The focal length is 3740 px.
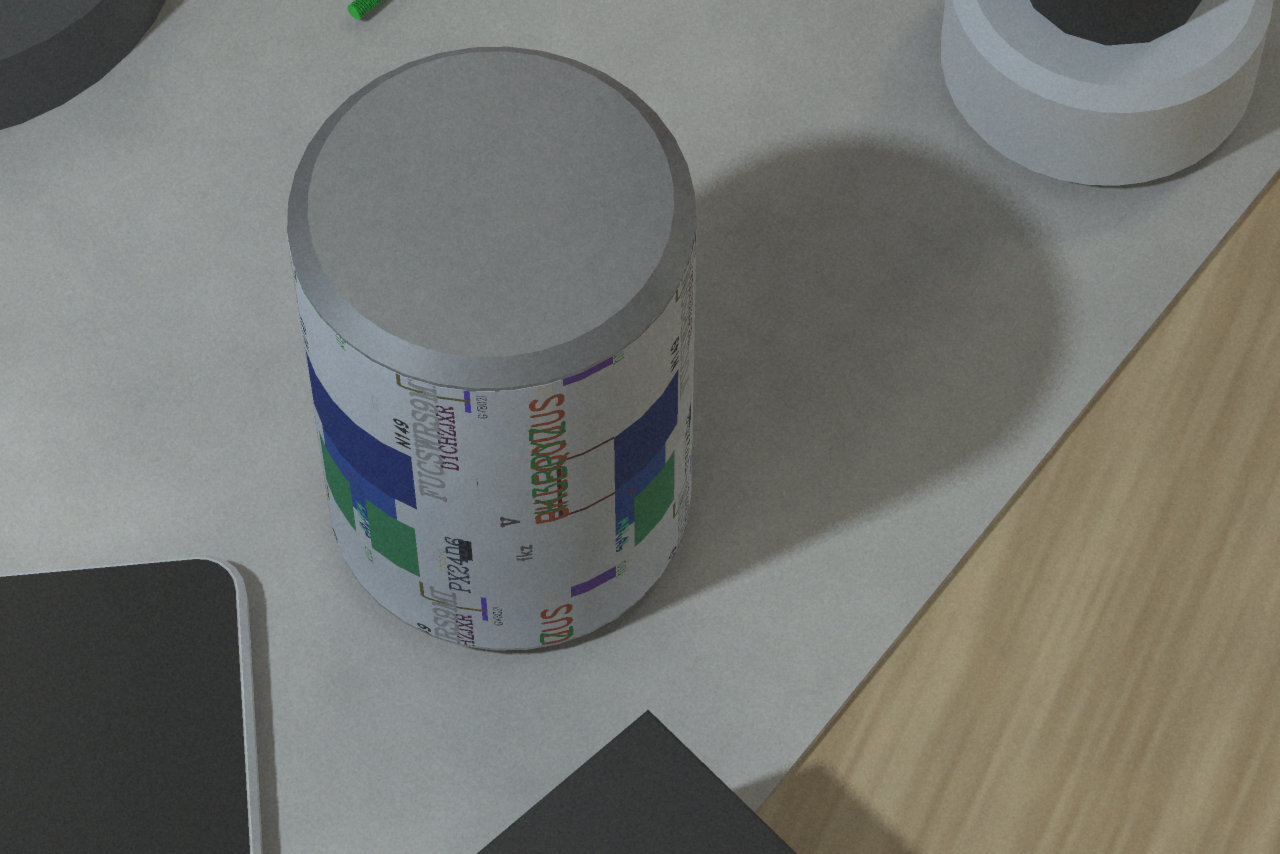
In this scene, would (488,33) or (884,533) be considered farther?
(488,33)

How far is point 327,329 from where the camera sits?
0.667 m

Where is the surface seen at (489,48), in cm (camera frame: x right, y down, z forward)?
(-2.8, -7.0, 69.3)

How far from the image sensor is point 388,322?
660 mm

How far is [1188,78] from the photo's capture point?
779mm

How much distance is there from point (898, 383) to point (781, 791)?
9.6 centimetres

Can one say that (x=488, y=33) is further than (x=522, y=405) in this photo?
Yes

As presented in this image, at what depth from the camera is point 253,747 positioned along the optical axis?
732mm

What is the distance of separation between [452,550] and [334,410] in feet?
0.125

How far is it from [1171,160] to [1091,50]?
0.109 ft

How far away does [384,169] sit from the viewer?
676mm

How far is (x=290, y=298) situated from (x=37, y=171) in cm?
6.5

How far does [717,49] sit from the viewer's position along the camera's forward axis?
2.706 feet

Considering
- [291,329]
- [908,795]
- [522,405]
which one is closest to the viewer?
[522,405]

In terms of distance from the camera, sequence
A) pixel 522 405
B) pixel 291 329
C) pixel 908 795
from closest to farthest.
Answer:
pixel 522 405 < pixel 908 795 < pixel 291 329

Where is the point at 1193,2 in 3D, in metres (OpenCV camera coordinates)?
(0.116, -0.089, 0.782)

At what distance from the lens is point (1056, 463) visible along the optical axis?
0.774 meters

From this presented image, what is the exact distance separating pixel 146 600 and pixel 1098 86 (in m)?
0.223

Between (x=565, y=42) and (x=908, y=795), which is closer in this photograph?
(x=908, y=795)

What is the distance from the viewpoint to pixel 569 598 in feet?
2.399

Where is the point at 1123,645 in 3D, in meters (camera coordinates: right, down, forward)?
(0.097, 0.044, 0.753)

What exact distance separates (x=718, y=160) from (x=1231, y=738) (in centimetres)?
17.0

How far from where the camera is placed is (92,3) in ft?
2.630
